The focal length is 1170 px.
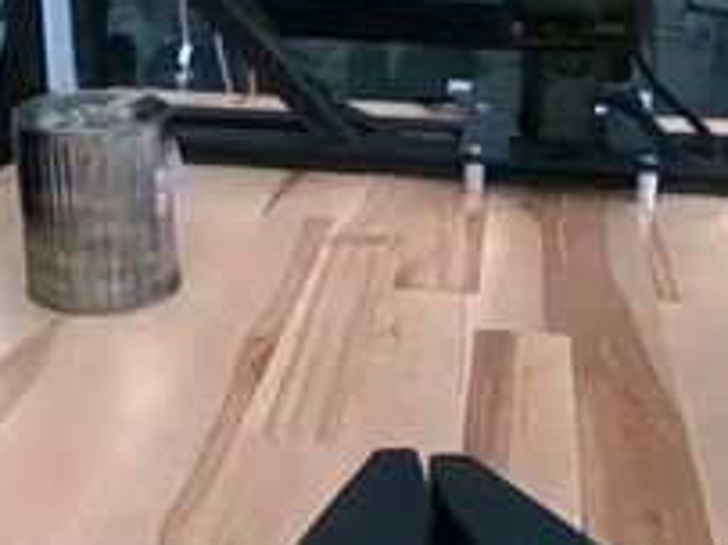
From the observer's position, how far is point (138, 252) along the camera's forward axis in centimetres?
55.7

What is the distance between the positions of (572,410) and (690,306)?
0.132 meters

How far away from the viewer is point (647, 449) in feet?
1.493

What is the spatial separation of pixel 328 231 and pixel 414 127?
17.3 cm

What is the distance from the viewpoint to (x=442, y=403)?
1.589 ft

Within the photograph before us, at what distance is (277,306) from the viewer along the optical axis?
1.866 ft

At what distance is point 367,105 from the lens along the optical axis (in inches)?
33.96

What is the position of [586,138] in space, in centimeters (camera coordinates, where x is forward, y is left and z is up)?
(76.0, -14.2, 8.6)

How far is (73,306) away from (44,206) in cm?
5.0

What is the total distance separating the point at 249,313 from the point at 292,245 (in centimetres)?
9.0

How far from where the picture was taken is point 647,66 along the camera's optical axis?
29.54 inches

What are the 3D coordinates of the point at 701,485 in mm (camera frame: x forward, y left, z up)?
(432, -124, -79)

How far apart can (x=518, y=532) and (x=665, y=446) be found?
39.1 cm

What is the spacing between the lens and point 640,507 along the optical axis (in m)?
0.418

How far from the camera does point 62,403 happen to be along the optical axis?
0.476 metres

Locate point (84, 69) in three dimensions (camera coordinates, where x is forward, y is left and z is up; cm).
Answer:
(78.9, 19.0, 13.7)

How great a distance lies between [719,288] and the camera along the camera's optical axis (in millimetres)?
606

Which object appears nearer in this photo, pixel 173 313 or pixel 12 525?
pixel 12 525

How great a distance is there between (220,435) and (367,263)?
0.193 metres
